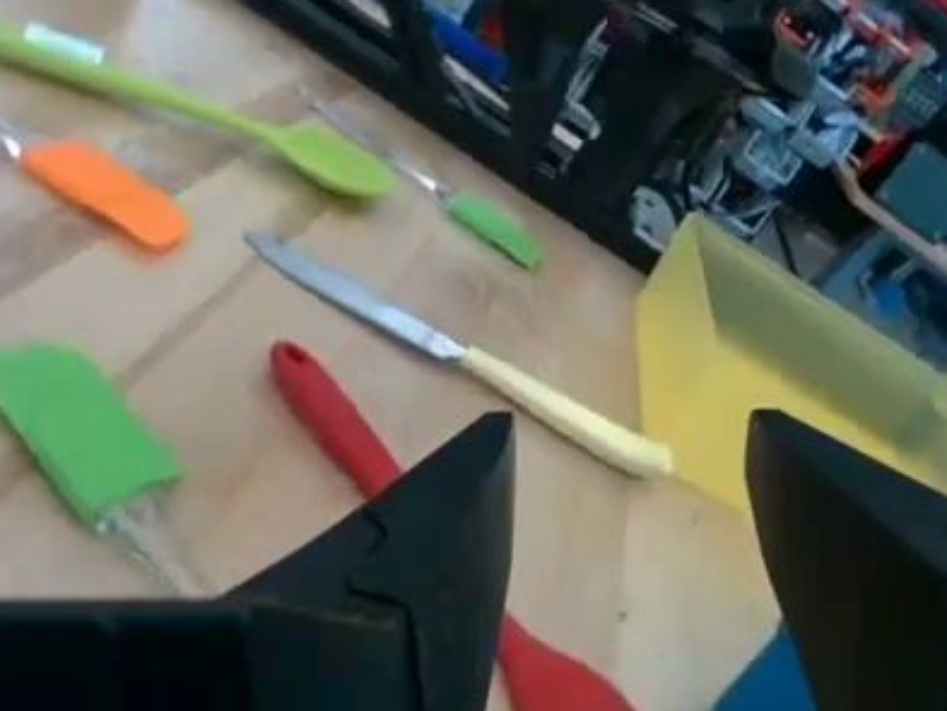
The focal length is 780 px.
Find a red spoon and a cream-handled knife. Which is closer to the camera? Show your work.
Red spoon: at (567, 702), depth ≈ 24.5 cm
Cream-handled knife: at (632, 451), depth ≈ 35.8 cm
Depths: 24.5 < 35.8
Answer: red spoon
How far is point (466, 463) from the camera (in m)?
0.09
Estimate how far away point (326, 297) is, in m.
0.34
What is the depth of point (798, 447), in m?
0.09
